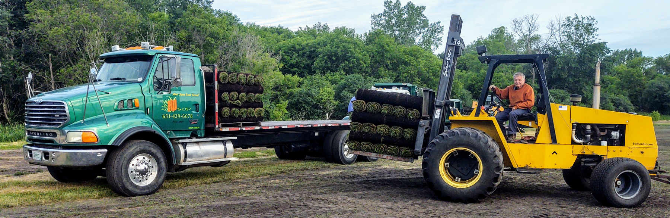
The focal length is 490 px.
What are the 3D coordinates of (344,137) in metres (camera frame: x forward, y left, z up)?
(12.56, -0.25, -0.74)

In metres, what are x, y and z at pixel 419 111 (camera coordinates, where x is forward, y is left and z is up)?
(8.56, -1.46, -0.04)

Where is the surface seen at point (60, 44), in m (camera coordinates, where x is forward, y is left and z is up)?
(27.34, 15.23, 3.56)

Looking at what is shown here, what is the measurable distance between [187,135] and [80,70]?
21.5m

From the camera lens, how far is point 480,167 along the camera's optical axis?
7422 millimetres

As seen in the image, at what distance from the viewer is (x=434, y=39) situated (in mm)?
76062

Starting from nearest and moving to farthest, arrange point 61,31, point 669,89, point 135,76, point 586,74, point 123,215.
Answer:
point 123,215 → point 135,76 → point 61,31 → point 586,74 → point 669,89

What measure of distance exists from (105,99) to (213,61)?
26581 millimetres

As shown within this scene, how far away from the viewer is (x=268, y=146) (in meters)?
11.5

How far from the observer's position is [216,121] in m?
9.38

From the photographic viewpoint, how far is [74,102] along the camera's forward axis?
7.57m

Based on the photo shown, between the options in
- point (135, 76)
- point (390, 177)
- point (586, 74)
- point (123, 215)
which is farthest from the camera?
point (586, 74)

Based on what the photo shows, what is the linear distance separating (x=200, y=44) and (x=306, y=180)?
26.6 m

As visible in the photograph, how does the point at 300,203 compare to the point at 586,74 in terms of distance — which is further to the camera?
the point at 586,74

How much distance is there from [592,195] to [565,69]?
42.5 m

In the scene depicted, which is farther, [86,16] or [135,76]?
[86,16]

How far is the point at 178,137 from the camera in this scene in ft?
29.4

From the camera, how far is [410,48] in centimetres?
5681

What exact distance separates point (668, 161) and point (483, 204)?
29.9 feet

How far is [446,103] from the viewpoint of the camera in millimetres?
8539

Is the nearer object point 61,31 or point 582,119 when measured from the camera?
point 582,119

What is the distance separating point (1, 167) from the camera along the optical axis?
1126 cm

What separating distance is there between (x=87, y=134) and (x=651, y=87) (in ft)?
217
